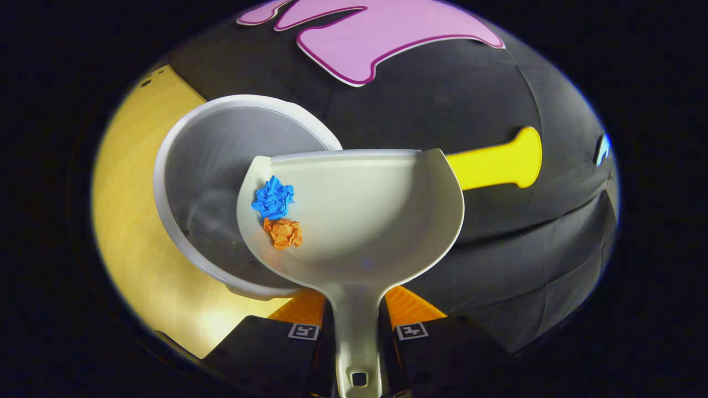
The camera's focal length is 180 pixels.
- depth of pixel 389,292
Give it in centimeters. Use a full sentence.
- Measured from the camera, pixel 389,292 is 11.1 cm away.
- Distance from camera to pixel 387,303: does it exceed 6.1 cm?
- yep
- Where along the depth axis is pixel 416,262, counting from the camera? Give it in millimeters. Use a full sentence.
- The z-distance from the camera to pixel 416,262 is 127 mm.
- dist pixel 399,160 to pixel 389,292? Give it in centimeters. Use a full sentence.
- Taking depth into account, pixel 399,160 and pixel 389,292 are 14.0 cm apart.
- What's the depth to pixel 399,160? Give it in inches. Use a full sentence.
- The camera is separated from pixel 399,160 by 6.9 in.
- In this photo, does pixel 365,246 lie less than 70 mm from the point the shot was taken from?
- nope
